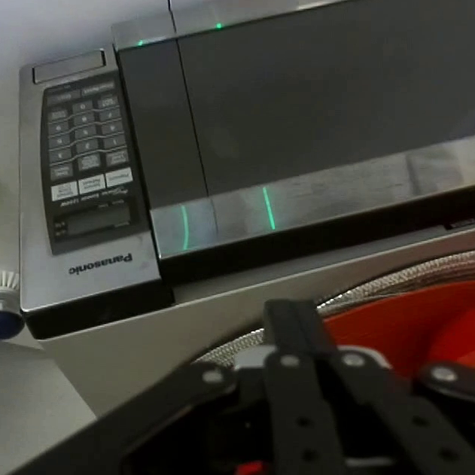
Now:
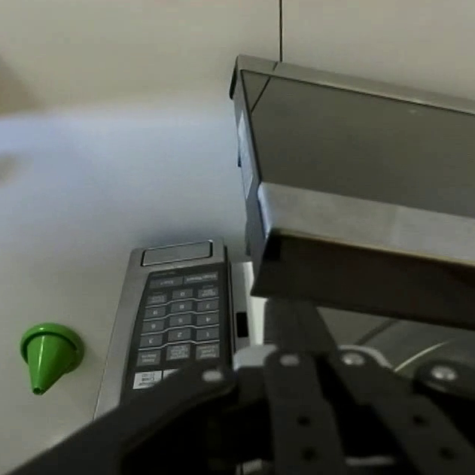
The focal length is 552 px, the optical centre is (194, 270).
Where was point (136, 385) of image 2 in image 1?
[54, 198]
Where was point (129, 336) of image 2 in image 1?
[38, 155]
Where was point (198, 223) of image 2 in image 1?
[84, 31]
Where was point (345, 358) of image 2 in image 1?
on the gripper
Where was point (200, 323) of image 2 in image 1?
[106, 132]
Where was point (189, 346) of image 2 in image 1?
[99, 155]
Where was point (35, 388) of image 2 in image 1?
out of view
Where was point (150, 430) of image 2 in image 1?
on the gripper
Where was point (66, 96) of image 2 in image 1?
out of view
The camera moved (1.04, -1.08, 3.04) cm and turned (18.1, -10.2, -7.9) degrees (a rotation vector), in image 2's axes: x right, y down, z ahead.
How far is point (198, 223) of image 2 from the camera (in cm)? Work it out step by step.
Match in image 1: (84, 31)
Lens distortion: small
Corrected for the turn = (84, 31) rotated by (-18.1, 10.2, 7.9) degrees = (208, 216)
Shift in x = 208 - 198 = 10 px
Pixels from centre = 208 - 194 = 14 px
Depth = (focal length * move right - pixels from centre * move ahead) / shift = (552 * 1.04 - 14 * 3.04) / 10 = (574.08 - 42.56) / 10 = 531.52 / 10 = 53.2 cm
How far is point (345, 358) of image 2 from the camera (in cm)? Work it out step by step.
Match in image 1: it moves with the camera, so can't triangulate
Estimated depth ~ 12.8 cm
